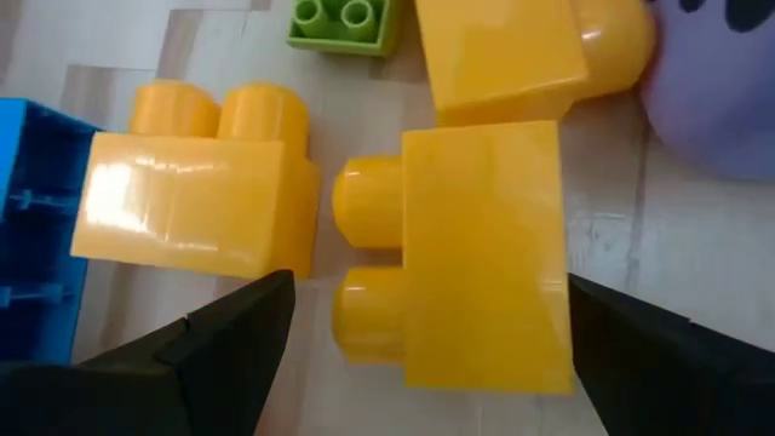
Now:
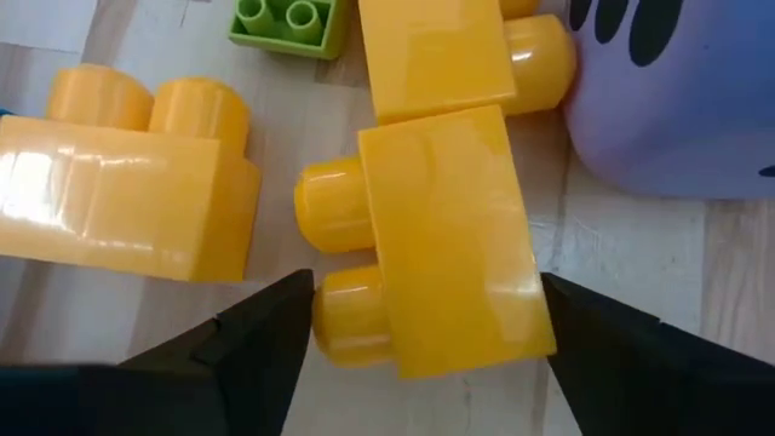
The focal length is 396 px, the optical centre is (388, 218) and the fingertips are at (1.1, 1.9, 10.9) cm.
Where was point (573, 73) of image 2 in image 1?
[652, 48]
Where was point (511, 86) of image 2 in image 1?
[581, 69]
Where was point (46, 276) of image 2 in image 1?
[133, 279]
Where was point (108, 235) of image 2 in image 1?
[187, 238]
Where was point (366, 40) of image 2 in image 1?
[423, 36]
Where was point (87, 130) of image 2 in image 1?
[164, 141]
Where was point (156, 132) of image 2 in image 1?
[224, 138]
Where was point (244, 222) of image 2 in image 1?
[307, 221]
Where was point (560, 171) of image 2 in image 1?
[637, 155]
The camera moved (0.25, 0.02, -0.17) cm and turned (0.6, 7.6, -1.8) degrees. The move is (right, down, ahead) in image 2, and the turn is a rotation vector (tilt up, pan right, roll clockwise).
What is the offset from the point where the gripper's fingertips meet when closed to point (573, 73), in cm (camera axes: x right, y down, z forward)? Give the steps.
Match in image 1: (652, 48)
Lens distortion: small
Corrected for the turn = (652, 48) rotated by (-0.6, -7.6, 1.8) degrees = (586, 72)
Shift in x = 586 - 573 = 13 px
Pixels from centre = 586 - 388 = 198 px
Depth = (focal length * move right - pixels from centre * move ahead) / shift = (396 * 0.25 - 198 * (-0.17)) / 13 = (99 - (-33.66)) / 13 = 132.66 / 13 = 10.2 cm
Right of the camera = (x - centre x) * depth / focal length = (573 - 388) * 10.2 / 396 = 4.8 cm
Down from the camera = (y - centre y) * depth / focal length = (73 - 218) * 10.2 / 396 = -3.7 cm
Offset = (right, down, depth) - fingertips = (4.8, -3.7, 10.2) - (1.1, 1.9, 10.9) = (3.7, -5.6, -0.7) cm
If I closed now, would that point be between the fingertips? no
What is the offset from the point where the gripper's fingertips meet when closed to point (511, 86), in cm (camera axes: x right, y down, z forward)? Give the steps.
Match in image 1: (581, 69)
Lens distortion: small
Corrected for the turn = (581, 69) rotated by (-0.6, -7.6, 1.8) degrees = (523, 86)
Shift in x = 523 - 511 = 12 px
Pixels from centre = 523 - 388 = 135 px
Depth = (focal length * move right - pixels from centre * move ahead) / shift = (396 * 0.25 - 135 * (-0.17)) / 12 = (99 - (-22.95)) / 12 = 121.95 / 12 = 10.2 cm
Right of the camera = (x - centre x) * depth / focal length = (511 - 388) * 10.2 / 396 = 3.2 cm
Down from the camera = (y - centre y) * depth / focal length = (86 - 218) * 10.2 / 396 = -3.4 cm
Offset = (right, down, depth) - fingertips = (3.2, -3.4, 10.2) - (1.1, 1.9, 10.9) = (2.1, -5.3, -0.7) cm
If I closed now, would that point be between the fingertips? no
